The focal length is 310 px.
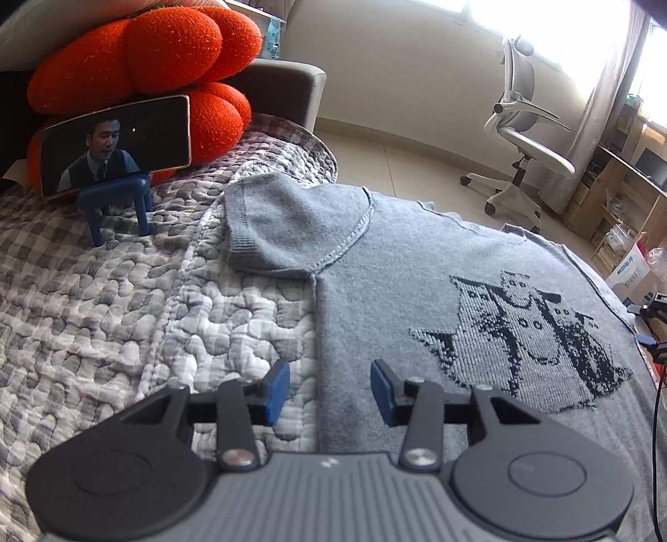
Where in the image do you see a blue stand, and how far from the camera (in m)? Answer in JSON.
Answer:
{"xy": [114, 191], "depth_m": 0.219}

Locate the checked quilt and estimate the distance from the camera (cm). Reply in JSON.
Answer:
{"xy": [125, 313], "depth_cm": 19.8}

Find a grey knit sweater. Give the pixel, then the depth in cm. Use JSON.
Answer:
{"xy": [417, 292], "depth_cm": 25.3}

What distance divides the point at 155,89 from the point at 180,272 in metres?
0.249

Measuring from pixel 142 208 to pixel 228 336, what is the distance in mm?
162

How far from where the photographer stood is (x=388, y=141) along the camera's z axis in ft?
6.226

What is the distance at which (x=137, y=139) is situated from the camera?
22.3 centimetres

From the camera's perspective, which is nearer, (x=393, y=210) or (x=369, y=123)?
(x=393, y=210)

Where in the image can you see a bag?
[634, 267]

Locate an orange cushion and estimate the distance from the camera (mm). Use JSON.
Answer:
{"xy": [167, 54], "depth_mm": 226}

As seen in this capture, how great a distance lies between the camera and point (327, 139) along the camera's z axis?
1.763 metres

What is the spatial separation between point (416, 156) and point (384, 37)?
84.7 cm

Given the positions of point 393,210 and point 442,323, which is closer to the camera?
point 442,323

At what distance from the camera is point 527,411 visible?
2.76 inches

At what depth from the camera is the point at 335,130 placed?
1874mm

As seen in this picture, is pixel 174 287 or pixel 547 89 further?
pixel 547 89

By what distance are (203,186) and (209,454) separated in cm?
29.5

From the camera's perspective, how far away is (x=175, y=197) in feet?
1.021

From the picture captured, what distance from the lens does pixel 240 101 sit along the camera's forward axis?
403mm

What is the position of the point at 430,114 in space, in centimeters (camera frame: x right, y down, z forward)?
(67.3, -118.6, 173.9)

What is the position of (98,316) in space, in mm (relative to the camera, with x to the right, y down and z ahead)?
(-174, 17, 189)

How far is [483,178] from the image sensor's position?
5.325 ft
